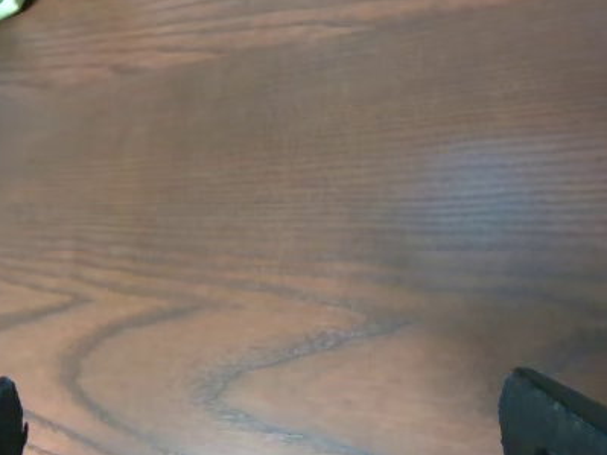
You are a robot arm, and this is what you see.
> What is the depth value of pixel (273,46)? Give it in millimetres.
328 millimeters
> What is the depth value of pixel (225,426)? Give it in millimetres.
236 millimeters
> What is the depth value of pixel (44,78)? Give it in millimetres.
404 millimeters
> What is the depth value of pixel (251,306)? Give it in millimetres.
257 millimeters
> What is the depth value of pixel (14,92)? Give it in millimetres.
411 millimeters
